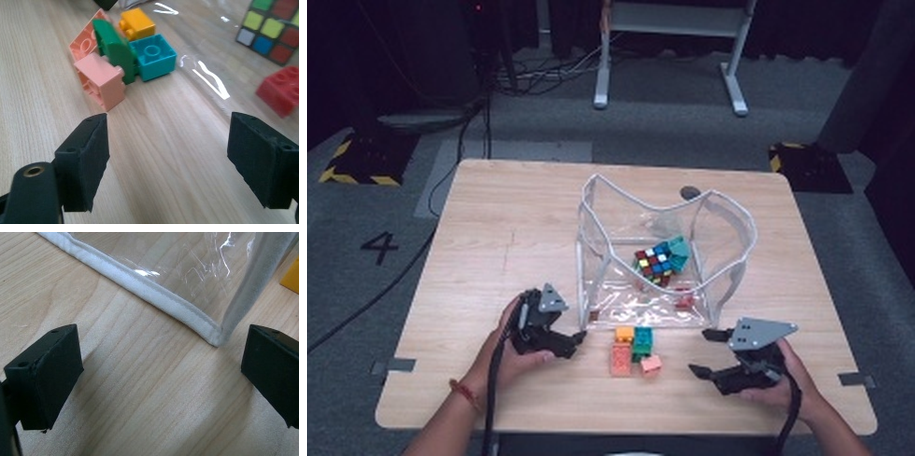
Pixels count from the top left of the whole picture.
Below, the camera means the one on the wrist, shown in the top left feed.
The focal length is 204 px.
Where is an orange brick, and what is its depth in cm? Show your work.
Position in the image: (137, 22)
Opposite edges: (120, 28), (150, 19)
Span in pixels = √((150 − 120)² + (28 − 19)²) = 31 px
Physical span ≈ 2.9 cm
Depth = focal length × physical span / span in pixels = 204 × 2.9 / 31 = 19.1 cm
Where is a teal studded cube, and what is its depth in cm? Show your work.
Position in the image: (154, 56)
Opposite edges: (149, 36), (161, 76)
Span in pixels = √((161 − 149)² + (76 − 36)²) = 42 px
Physical span ≈ 3.7 cm
Depth = focal length × physical span / span in pixels = 204 × 3.7 / 42 = 18.0 cm
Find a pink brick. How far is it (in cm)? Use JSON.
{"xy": [99, 79], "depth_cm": 14.0}
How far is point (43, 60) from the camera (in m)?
0.194
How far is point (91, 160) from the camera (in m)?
0.076
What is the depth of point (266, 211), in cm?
12.7
